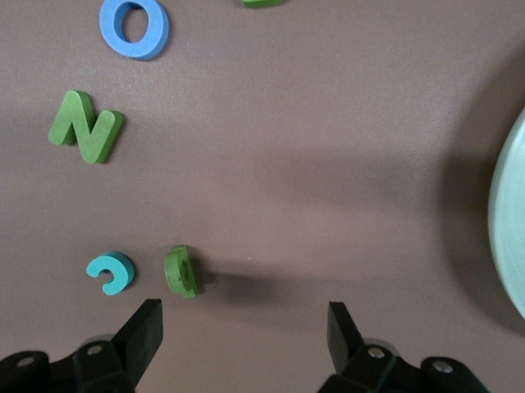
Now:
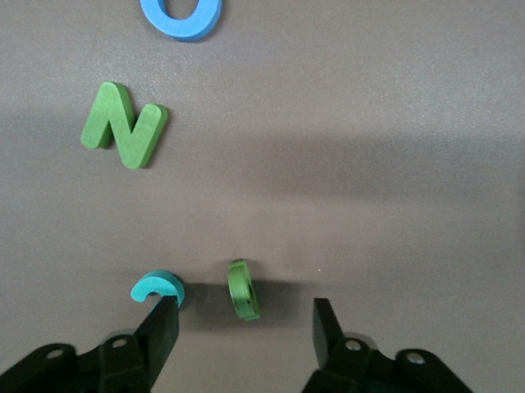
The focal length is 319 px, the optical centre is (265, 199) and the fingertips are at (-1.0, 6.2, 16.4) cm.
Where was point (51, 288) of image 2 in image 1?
[19, 262]
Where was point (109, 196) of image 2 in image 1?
[72, 186]
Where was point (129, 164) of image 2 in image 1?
[87, 160]
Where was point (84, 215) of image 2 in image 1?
[51, 201]
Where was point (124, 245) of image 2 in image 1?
[83, 227]
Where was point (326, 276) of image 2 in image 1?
[266, 265]
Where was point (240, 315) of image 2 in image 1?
[174, 291]
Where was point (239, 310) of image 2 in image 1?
[172, 286]
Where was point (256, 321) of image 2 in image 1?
[195, 299]
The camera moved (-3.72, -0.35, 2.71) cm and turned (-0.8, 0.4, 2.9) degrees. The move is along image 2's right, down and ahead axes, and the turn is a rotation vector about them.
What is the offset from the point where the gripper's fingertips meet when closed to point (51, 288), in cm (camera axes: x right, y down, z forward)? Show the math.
Same point in image 1: (19, 262)
Lens distortion: small
Without the rotation = (19, 262) rotated by (0.8, -0.4, -2.9) degrees = (20, 270)
Parallax in x = 20 - 51 = -31 px
Pixels from centre = 20 - 265 = -245 px
Depth = (focal length · move right - pixels from centre · move ahead) / parallax = (319 · (-3.72) - (-245) · 2.71) / (-31) = (-1186.68 - (-663.95)) / (-31) = -522.73 / (-31) = 16.9 cm
Right of the camera = (x - centre x) · depth / focal length = (51 - 265) · 16.9 / 319 = -11.3 cm
Down from the camera = (y - centre y) · depth / focal length = (288 - 199) · 16.9 / 319 = 4.7 cm
Offset = (right, down, depth) - fingertips = (-11.3, 4.7, 16.9) - (-1.0, 6.2, 16.4) = (-10.3, -1.5, 0.5) cm
Would the fingertips close on that exact spot? no
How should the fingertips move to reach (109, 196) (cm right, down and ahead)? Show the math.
Same point in image 1: (72, 186)
Lens distortion: small
Without the rotation = (72, 186) rotated by (0.8, -0.4, -2.9) degrees = (68, 191)
Parallax in x = 68 - 109 = -41 px
Pixels from centre = 68 - 265 = -197 px
Depth = (focal length · move right - pixels from centre · move ahead) / parallax = (319 · (-3.72) - (-197) · 2.71) / (-41) = (-1186.68 - (-533.87)) / (-41) = -652.81 / (-41) = 15.9 cm
Right of the camera = (x - centre x) · depth / focal length = (109 - 265) · 15.9 / 319 = -7.8 cm
Down from the camera = (y - centre y) · depth / focal length = (196 - 199) · 15.9 / 319 = -0.1 cm
Offset = (right, down, depth) - fingertips = (-7.8, -0.1, 15.9) - (-1.0, 6.2, 16.4) = (-6.8, -6.3, -0.5) cm
Would the fingertips close on that exact spot? no
